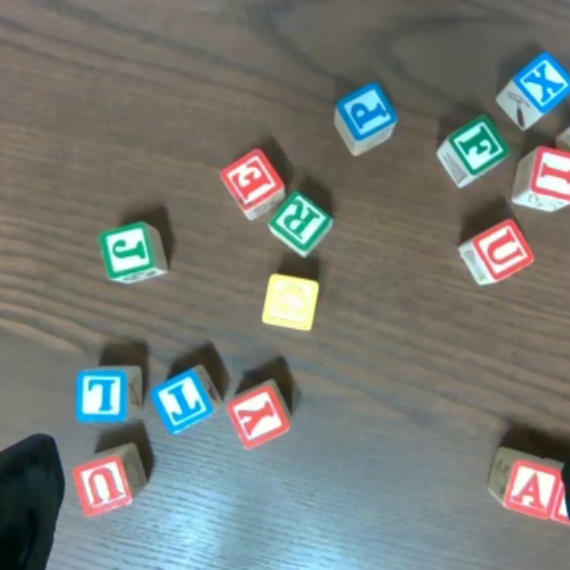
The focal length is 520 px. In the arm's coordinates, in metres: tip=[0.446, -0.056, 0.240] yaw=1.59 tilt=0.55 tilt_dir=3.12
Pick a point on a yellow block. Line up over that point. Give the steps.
Yellow block: at (290, 306)
Where the gripper would land: (298, 369)
Offset right in the image: about -0.005 m
Offset up in the image: about 0.040 m
Image right, in the arm's axes = (cos(yaw), sin(yaw)) = (cos(1.59), sin(1.59)) = (-0.019, 1.000)
Image up, in the arm's axes = (-sin(yaw), cos(yaw)) = (-1.000, -0.019)
Move = offset right * image right + offset up * image up = -0.005 * (-0.019, 1.000) + 0.040 * (-1.000, -0.019) = (-0.040, -0.006) m
Goal = tip + move = (0.446, -0.056) + (-0.040, -0.006) = (0.406, -0.062) m
Distance to move = sqrt((-0.040)^2 + (-0.006)^2) = 0.040 m
Lined up already (within 0.02 m)? 0.040 >= 0.02, so no
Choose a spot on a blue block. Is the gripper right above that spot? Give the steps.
Blue block: at (103, 395)
Where the gripper would land: (298, 369)
Offset right in the image: about -0.117 m
Offset up in the image: about -0.015 m
Image right, in the arm's axes = (cos(yaw), sin(yaw)) = (cos(1.59), sin(1.59)) = (-0.019, 1.000)
Image up, in the arm's axes = (-sin(yaw), cos(yaw)) = (-1.000, -0.019)
Move = offset right * image right + offset up * image up = -0.117 * (-0.019, 1.000) + (-0.015) * (-1.000, -0.019) = (0.017, -0.117) m
Goal = tip + move = (0.446, -0.056) + (0.017, -0.117) = (0.463, -0.173) m
Distance to move = sqrt(0.017^2 + (-0.117)^2) = 0.118 m
Lined up (within 0.02 m)? 0.118 >= 0.02, so no
